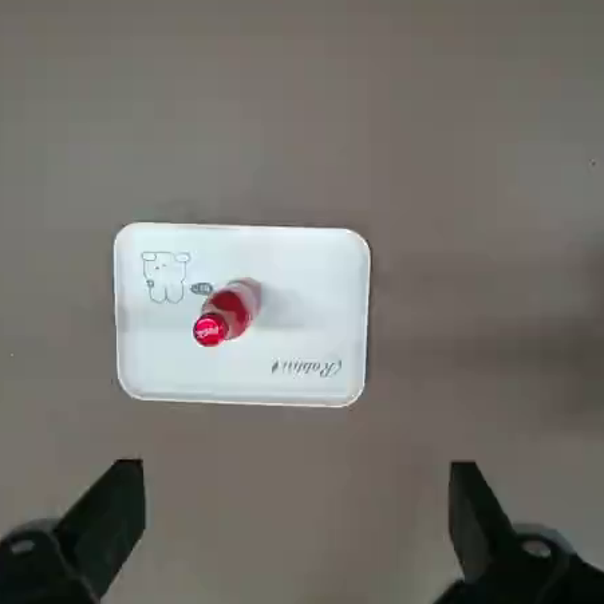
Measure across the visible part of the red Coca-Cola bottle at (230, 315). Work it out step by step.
Actual span ≈ 5.1 cm
Edge pixels: (210, 295), (245, 330)
Apparent span = √((245 − 210)² + (330 − 295)²) = 49 px
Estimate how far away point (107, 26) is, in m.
0.592
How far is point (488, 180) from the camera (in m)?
0.615
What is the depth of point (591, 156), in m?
0.610
